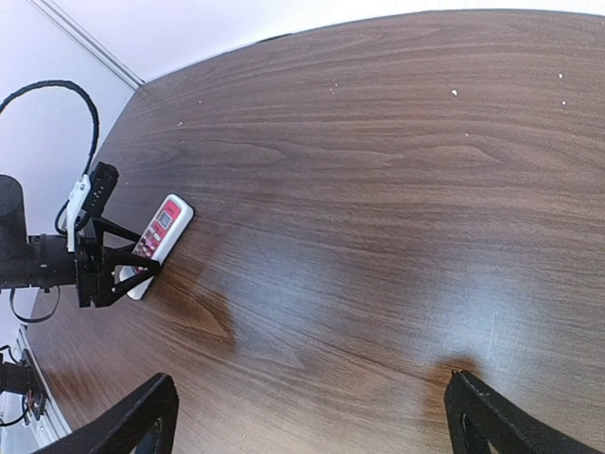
Operator: What is the lateral distance, with direction, from the gripper tips to the white rectangular plastic remote control?
Robot: 6.3 in to the left
Operator: What is the forward (approach-axis) distance from the jaw tips to the white rectangular plastic remote control?
Robot: 10.4 in
